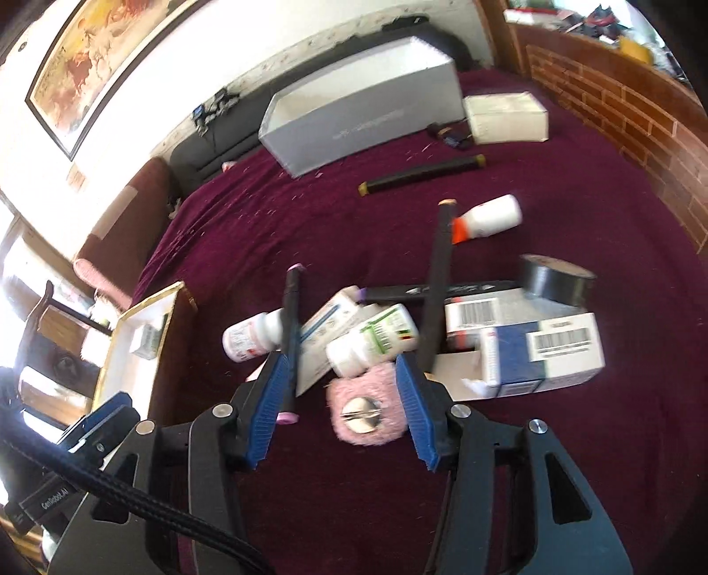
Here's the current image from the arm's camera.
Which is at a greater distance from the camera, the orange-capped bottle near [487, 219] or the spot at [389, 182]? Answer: The spot at [389, 182]
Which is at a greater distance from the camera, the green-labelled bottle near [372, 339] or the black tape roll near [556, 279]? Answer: The green-labelled bottle
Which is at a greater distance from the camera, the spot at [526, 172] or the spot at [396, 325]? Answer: The spot at [526, 172]
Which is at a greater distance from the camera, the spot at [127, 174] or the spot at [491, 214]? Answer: The spot at [127, 174]
